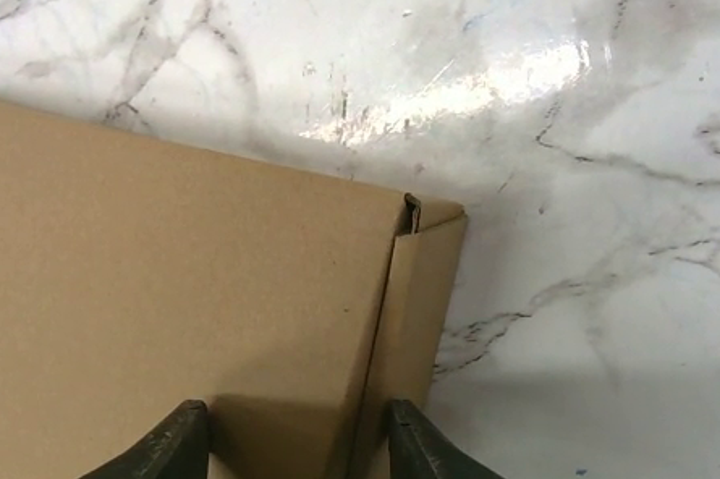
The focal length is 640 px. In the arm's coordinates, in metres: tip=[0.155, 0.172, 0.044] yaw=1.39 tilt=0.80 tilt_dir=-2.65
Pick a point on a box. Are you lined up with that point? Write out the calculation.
Box: pixel (72, 277)
Going straight down, the gripper lands at: (300, 417)
Error right in the image ≈ -0.068 m
Error up in the image ≈ 0.028 m
Image right, in the arm's axes = (cos(yaw), sin(yaw)) = (cos(1.39), sin(1.39)) = (0.180, 0.984)
Image up, in the arm's axes = (-sin(yaw), cos(yaw)) = (-0.984, 0.180)
Move = error right × image right + error up × image up = -0.068 × (0.180, 0.984) + 0.028 × (-0.984, 0.180) = (-0.040, -0.062) m
Target = tip + move = (0.155, 0.172) + (-0.040, -0.062) = (0.115, 0.110) m
Distance to move = √((-0.040)² + (-0.062)²) = 0.074 m
Lined up (within 0.02 m)? 0.074 ≥ 0.02, so no
